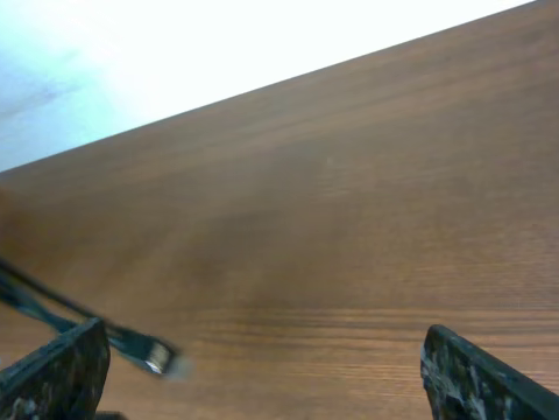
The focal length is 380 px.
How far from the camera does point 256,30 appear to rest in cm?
54.8

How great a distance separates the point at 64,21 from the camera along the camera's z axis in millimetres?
567

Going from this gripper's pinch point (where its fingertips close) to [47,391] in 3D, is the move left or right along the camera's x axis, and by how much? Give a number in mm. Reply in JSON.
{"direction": "left", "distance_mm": 42}

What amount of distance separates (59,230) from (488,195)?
65.4 centimetres

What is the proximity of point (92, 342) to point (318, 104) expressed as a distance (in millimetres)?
499

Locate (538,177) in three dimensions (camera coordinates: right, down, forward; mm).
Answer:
(238, -30, 353)

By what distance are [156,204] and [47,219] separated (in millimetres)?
275

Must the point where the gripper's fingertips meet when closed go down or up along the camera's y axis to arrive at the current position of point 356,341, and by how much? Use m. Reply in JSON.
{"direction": "down", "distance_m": 0.082}

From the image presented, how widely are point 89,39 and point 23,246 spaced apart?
38.7 centimetres

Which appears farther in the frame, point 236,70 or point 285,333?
point 236,70

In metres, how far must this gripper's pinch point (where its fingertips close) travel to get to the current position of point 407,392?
0.256

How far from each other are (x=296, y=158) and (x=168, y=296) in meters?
0.240

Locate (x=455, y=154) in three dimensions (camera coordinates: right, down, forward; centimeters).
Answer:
(18.6, -5.8, 40.3)

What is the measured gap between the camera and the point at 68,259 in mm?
592

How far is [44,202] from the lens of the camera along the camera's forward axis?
28.91 inches

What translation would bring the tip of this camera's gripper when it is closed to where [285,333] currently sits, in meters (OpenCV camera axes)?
(0.009, 0.086, 0.277)

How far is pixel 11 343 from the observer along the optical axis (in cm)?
53.7

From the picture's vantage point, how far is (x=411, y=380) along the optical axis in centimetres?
30.4

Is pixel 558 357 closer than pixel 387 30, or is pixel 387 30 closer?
pixel 558 357

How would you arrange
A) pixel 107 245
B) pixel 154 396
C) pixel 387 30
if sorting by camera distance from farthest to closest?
pixel 107 245 > pixel 387 30 > pixel 154 396

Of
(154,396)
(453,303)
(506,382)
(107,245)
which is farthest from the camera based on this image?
(107,245)

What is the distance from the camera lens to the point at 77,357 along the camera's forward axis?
0.082 meters

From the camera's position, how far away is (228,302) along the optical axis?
0.420 meters

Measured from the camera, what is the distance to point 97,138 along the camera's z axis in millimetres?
777

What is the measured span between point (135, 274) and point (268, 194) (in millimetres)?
212

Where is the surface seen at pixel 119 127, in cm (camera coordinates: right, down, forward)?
(-32.0, -16.4, 74.3)

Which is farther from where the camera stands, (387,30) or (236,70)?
(236,70)
